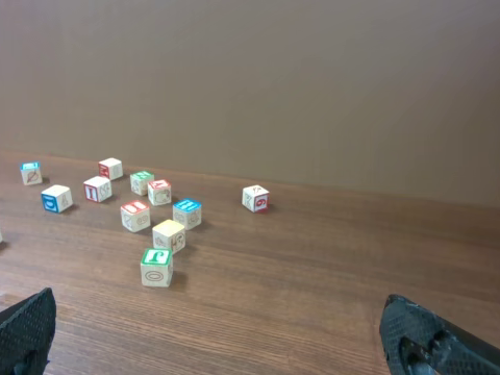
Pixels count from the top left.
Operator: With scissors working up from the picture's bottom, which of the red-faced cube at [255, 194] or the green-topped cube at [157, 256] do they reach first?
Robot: the green-topped cube
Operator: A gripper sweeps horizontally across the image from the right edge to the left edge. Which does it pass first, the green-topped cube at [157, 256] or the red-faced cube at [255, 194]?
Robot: the red-faced cube
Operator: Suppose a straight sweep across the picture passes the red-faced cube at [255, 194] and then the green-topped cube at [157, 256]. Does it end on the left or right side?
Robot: left
